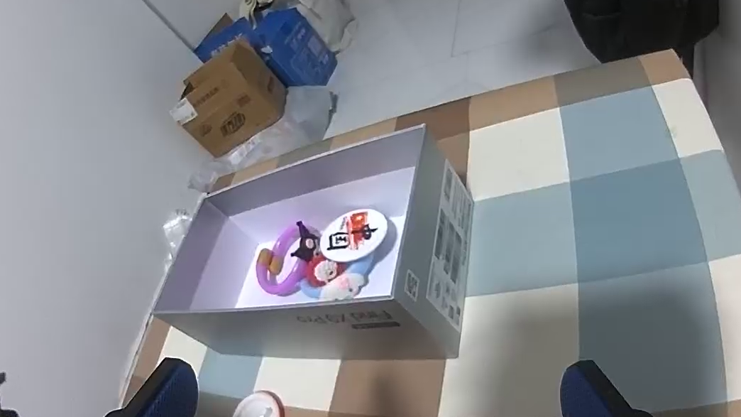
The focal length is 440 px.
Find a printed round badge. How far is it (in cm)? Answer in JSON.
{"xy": [355, 234], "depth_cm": 25.7}
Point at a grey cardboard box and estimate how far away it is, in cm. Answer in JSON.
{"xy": [410, 305], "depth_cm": 16.8}
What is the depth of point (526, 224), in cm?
22.3
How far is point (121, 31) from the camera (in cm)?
103.6
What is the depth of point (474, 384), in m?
0.188
